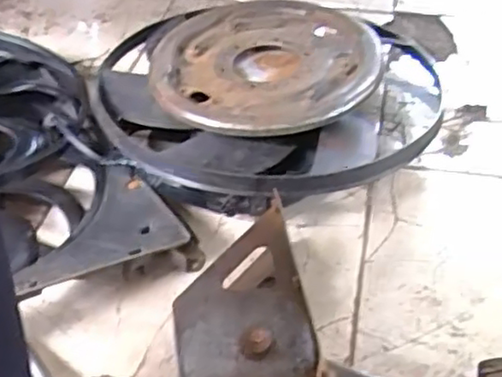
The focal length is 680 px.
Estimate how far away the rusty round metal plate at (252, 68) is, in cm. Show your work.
Opposite edges: (149, 68), (383, 68)
Real size ~ 30.6 cm
Apparent size = 383 - 149 = 234 px
Distance from the camera = focal length * real size / apparent size = 680 * 30.6 / 234 = 88.9 cm
